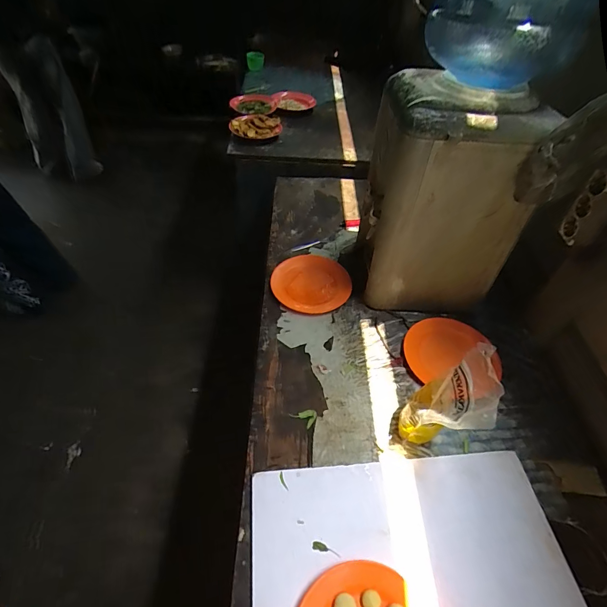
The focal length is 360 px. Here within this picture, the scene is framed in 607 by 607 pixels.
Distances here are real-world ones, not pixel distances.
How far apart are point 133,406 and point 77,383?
0.957 feet

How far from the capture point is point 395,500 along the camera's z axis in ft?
2.154

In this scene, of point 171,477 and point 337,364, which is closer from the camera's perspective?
point 337,364

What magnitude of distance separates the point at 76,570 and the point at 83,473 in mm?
299

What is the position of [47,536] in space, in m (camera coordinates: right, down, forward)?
(-0.861, 0.785, 1.200)

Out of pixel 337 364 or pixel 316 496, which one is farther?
pixel 337 364

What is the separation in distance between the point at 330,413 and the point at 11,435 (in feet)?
4.391

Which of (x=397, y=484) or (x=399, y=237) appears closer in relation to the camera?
(x=397, y=484)

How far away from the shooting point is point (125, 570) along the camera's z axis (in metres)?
1.177

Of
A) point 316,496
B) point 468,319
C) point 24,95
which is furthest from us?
point 24,95

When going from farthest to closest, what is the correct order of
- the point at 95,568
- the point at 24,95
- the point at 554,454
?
the point at 24,95
the point at 95,568
the point at 554,454

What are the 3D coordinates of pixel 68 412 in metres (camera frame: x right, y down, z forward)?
(-0.962, 0.444, 1.458)

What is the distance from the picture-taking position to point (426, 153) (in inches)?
26.78

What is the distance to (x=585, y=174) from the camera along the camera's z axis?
65.5cm

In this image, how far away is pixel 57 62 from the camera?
1.349m

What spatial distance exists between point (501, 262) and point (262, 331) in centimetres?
60.3

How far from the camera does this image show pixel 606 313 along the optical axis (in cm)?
75.2

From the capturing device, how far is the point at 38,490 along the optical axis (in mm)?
1274

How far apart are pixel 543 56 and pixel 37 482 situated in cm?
187.4

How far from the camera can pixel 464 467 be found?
691 millimetres

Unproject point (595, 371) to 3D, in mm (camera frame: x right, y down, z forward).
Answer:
(622, 144, 759)

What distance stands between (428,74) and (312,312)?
0.619 meters

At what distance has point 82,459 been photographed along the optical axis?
1.337 metres
